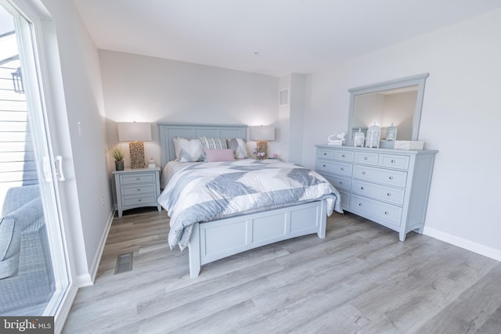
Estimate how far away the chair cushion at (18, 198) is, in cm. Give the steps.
Opposite edges: (1, 211), (40, 192)
Real size ≈ 25.2 cm
Apparent size = √((40 − 1)² + (211 − 192)²) = 43 px
Focal length ≈ 210 px
Depth = focal length × real size ÷ apparent size = 210 × 25.2 ÷ 43 = 123.1 cm
